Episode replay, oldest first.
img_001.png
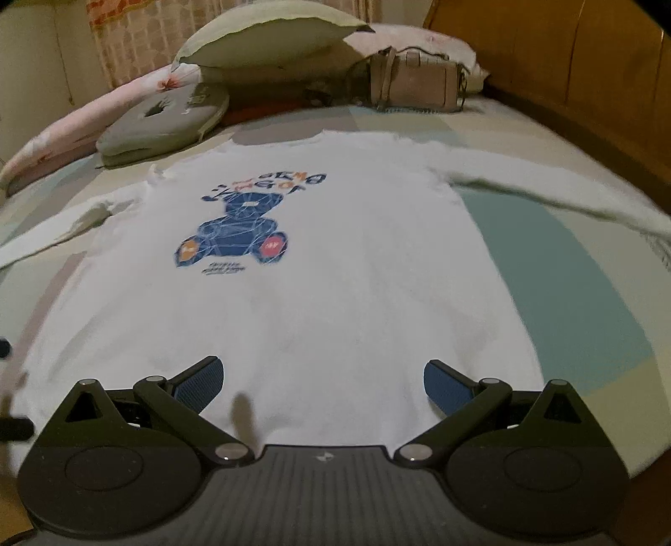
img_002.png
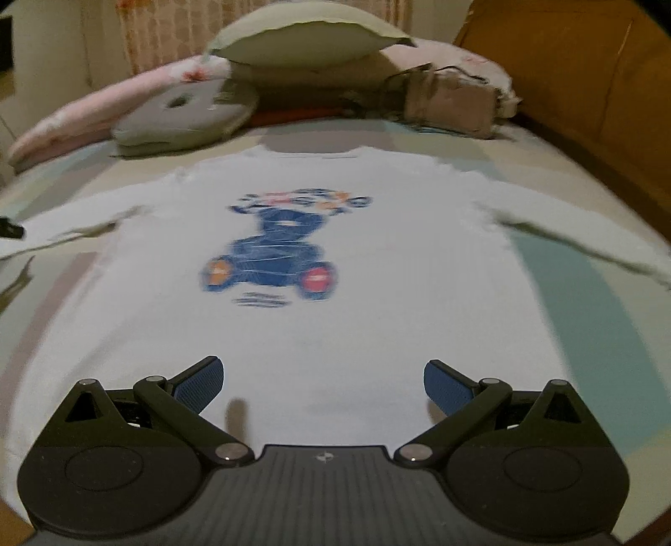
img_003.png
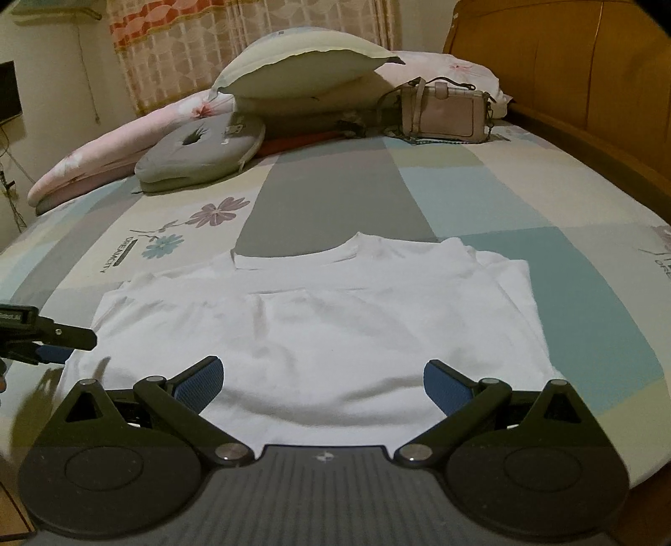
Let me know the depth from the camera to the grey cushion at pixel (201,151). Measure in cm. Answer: 60.6 centimetres
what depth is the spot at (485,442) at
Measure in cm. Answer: 5.5 centimetres
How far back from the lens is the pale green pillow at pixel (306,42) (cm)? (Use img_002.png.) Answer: 50.5 centimetres
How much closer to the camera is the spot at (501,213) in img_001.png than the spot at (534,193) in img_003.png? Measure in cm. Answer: 13.0 centimetres
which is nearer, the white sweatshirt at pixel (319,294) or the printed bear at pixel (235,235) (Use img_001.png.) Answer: The white sweatshirt
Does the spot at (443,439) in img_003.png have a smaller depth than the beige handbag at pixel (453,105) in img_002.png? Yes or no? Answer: Yes
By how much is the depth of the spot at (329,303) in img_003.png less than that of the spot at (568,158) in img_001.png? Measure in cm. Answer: 14.0 centimetres
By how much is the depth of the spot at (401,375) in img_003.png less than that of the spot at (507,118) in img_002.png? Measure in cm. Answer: 49.3 centimetres
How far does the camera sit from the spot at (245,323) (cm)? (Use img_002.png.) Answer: 20.6 centimetres
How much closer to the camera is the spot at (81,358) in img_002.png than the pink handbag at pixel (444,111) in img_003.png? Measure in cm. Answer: 42.6 centimetres
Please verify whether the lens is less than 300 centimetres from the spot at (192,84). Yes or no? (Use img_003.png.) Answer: Yes
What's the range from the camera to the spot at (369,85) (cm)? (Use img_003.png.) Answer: 69.3 centimetres
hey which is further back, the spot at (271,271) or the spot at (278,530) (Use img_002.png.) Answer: The spot at (271,271)
